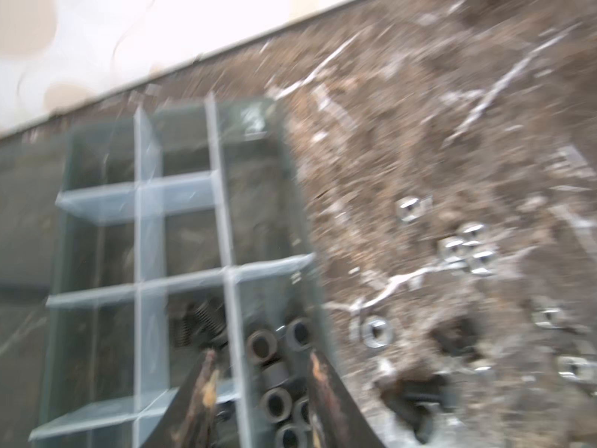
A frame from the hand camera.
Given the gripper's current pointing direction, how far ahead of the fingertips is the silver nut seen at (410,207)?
16.6 cm
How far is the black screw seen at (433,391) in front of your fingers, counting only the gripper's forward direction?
5.3 cm
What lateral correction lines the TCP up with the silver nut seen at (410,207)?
right by 14.8 cm
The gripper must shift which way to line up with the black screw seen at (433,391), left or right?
right
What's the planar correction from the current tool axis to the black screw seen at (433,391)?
right by 12.9 cm and down by 10.4 cm
